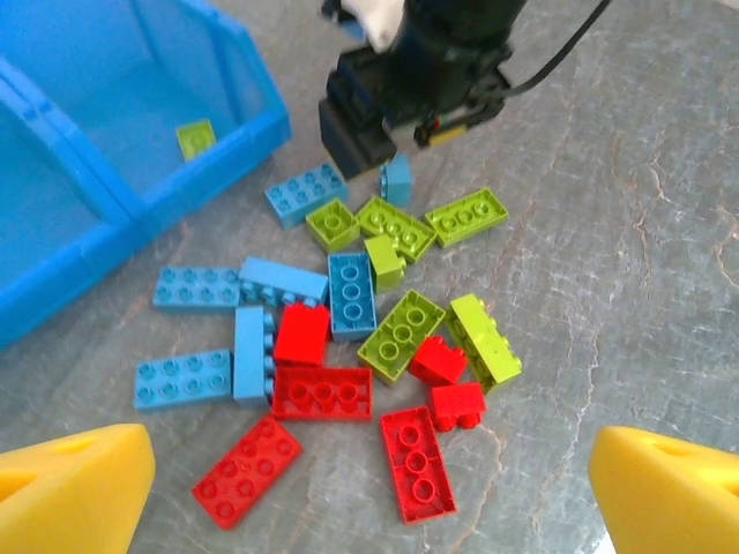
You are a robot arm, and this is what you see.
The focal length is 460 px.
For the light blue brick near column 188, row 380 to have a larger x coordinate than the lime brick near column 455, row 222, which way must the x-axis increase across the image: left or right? Left
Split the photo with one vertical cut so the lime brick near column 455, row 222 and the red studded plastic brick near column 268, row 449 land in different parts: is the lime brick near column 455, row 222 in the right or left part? Right
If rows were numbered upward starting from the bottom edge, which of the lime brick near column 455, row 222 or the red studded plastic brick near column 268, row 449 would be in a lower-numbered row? The red studded plastic brick
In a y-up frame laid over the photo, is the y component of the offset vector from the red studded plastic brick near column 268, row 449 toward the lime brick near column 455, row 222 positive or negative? Positive
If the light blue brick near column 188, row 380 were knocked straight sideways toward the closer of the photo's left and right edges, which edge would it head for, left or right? Left
